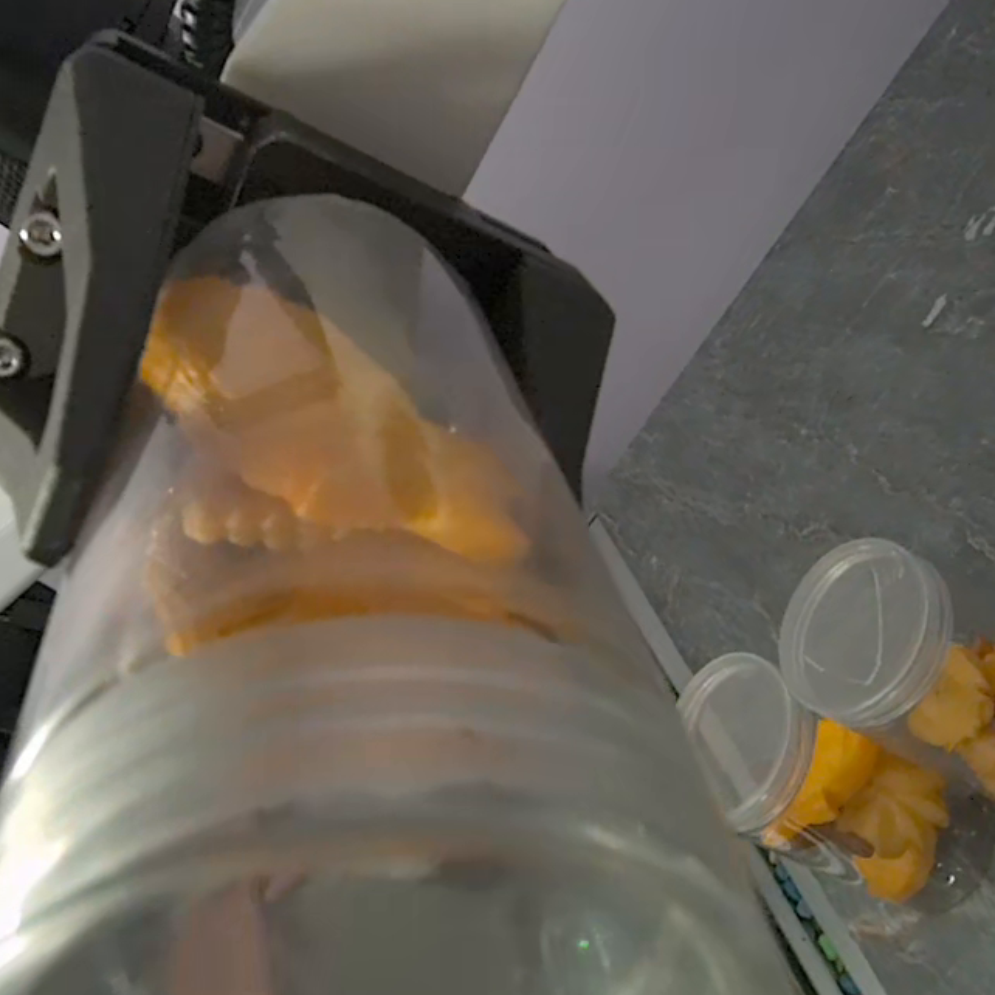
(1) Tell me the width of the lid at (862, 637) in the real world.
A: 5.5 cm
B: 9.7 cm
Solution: A
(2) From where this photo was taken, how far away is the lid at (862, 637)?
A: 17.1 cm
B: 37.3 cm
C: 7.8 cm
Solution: B
